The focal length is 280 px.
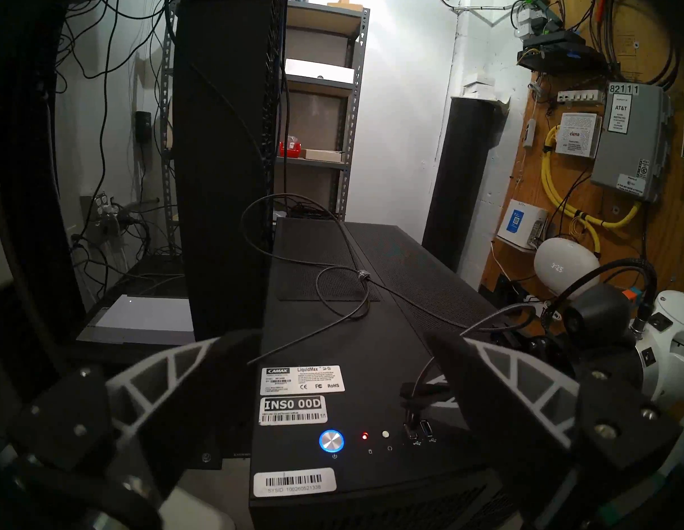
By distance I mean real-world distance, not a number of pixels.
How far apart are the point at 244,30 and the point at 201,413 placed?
1.548 feet

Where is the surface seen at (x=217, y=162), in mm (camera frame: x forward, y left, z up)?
(409, 194, 160)

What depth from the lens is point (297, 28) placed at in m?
1.321

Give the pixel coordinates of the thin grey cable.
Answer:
(336, 320)

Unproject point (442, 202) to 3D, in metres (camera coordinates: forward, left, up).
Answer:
(1.664, -0.624, 0.388)

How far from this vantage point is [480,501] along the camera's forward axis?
0.655ft

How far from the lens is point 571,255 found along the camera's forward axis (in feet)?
2.905

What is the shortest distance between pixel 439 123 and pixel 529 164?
2.218ft

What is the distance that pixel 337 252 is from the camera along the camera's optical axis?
519mm

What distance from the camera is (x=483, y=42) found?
141.4cm

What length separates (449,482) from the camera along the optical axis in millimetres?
166

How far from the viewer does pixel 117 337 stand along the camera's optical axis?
0.685m

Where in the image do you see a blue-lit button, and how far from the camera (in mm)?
(331, 441), 185 mm

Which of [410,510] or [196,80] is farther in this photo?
[196,80]

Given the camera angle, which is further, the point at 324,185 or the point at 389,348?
the point at 324,185

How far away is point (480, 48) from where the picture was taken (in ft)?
4.682

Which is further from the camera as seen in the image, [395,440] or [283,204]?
[283,204]

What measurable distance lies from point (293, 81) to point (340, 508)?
4.941 feet

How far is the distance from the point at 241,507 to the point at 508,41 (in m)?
2.380
